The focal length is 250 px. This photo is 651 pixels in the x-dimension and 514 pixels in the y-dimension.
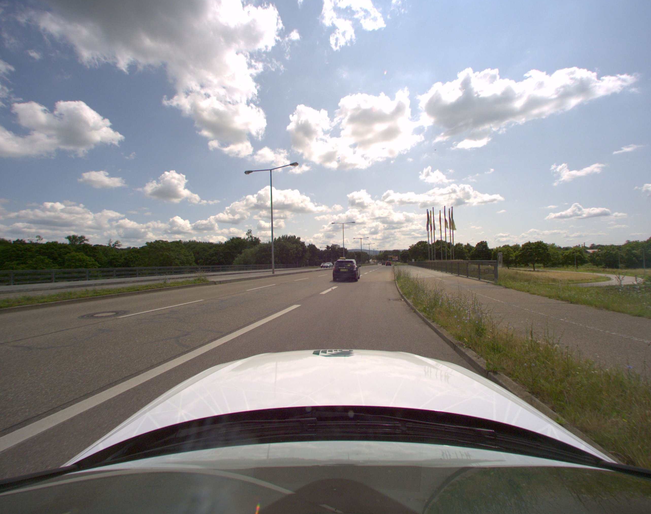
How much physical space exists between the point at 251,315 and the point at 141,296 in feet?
21.1

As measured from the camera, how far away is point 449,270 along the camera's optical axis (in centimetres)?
2111

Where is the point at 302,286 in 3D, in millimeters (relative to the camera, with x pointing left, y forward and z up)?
(1312, 14221, -1653)

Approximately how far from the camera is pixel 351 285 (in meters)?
14.4

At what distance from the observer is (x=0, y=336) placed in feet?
16.5

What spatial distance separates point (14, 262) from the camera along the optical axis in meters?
68.4

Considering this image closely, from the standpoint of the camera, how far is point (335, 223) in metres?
58.2

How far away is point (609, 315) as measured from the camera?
17.3 ft

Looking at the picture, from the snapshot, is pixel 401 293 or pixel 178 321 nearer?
pixel 178 321

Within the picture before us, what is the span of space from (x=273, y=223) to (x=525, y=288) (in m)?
19.9

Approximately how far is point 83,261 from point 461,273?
9863cm

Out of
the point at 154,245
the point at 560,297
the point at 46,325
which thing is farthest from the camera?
the point at 154,245

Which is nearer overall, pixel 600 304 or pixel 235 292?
pixel 600 304

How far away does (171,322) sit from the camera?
6.04 metres

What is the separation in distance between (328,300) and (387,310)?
8.46 ft

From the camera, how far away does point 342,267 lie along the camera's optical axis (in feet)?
53.4

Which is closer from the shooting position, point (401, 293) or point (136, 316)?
point (136, 316)

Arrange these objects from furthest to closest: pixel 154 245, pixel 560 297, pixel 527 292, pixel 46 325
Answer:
pixel 154 245
pixel 527 292
pixel 560 297
pixel 46 325

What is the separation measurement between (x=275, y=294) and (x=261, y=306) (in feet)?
9.37

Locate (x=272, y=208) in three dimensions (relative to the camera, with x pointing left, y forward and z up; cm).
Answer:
(514, 2400, 466)

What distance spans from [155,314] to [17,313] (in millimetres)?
3912

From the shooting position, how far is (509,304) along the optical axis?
22.7ft

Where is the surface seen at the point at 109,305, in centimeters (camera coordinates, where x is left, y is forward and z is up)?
(706, 818, -158)
